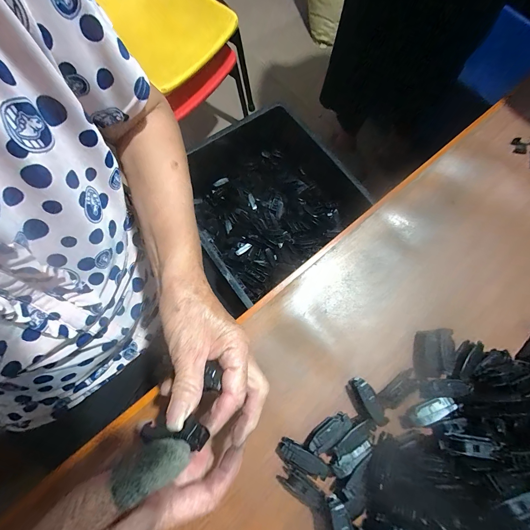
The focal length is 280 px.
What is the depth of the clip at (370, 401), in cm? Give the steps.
Edges: (352, 377), (385, 424)
Real size ~ 5.9 cm
Apparent size = sqrt((385 - 352)**2 + (424 - 377)**2) = 57 px
Distance from the camera = focal length * real size / apparent size = 280 * 5.9 / 57 = 29.0 cm
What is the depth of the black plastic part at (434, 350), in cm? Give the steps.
Edges: (434, 329), (434, 378)
Real size ~ 5.5 cm
Apparent size = 378 - 329 = 49 px
Distance from the camera = focal length * real size / apparent size = 280 * 5.5 / 49 = 31.4 cm
